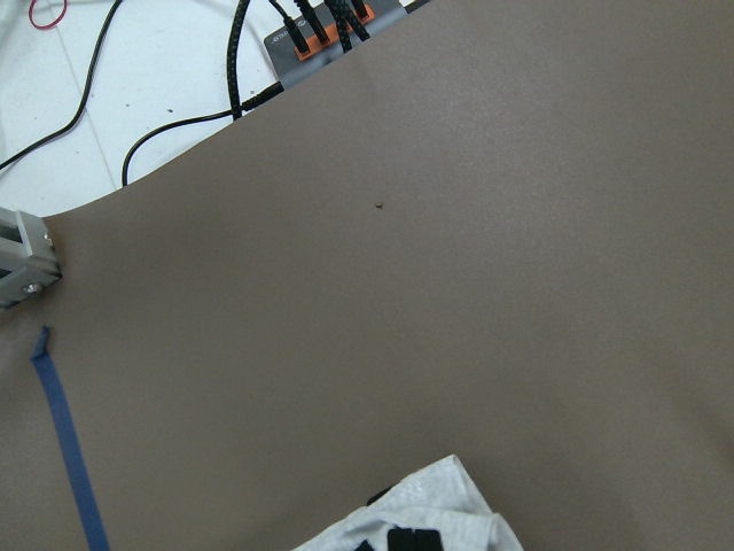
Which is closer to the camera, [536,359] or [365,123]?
[536,359]

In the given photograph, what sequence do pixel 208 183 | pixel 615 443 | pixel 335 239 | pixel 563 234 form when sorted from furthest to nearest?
pixel 208 183 > pixel 335 239 > pixel 563 234 > pixel 615 443

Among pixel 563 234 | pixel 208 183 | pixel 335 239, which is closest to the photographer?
pixel 563 234

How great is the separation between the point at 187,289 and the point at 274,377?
0.206 ft

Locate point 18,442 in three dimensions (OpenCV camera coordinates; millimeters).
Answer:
(-174, 84, 263)

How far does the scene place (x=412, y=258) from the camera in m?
0.236

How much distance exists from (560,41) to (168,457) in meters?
0.260

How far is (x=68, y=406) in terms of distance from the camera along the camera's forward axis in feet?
0.853

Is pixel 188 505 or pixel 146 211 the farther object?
pixel 146 211

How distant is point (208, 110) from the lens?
398mm

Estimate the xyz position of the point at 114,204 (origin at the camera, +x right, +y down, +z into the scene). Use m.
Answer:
(-0.132, -0.036, 0.275)

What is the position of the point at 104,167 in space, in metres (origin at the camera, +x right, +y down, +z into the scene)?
(-0.206, -0.083, 0.414)

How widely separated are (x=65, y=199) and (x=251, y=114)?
0.762 ft

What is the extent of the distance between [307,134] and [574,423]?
0.576 feet

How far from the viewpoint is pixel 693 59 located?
0.738ft

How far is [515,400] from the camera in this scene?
21.4 centimetres

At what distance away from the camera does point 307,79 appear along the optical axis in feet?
0.872

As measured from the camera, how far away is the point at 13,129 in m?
0.446

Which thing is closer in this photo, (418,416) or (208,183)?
(418,416)

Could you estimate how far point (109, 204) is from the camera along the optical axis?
0.275 meters

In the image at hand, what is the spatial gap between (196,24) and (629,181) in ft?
1.161

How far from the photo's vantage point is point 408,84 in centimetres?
25.3

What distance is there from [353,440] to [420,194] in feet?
0.367
